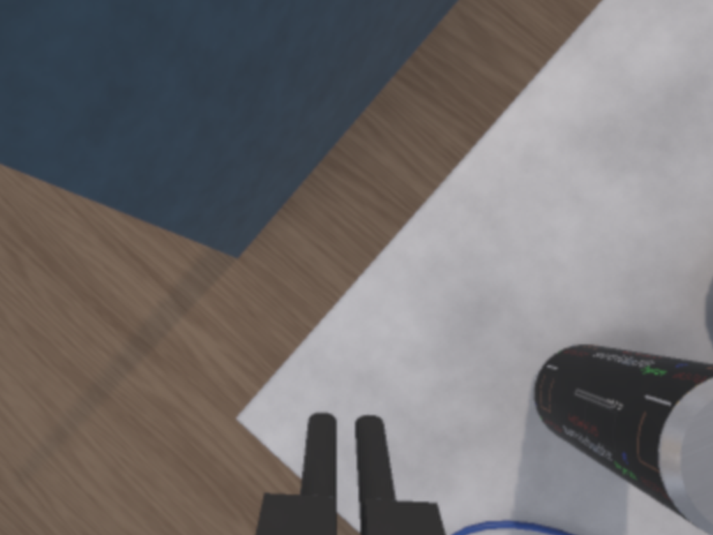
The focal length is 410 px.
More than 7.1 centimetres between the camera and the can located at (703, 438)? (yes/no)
yes
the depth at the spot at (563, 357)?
The camera is 26.0 centimetres from the spot at (563, 357).
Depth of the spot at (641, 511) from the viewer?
Roughly 26.8 centimetres from the viewpoint.
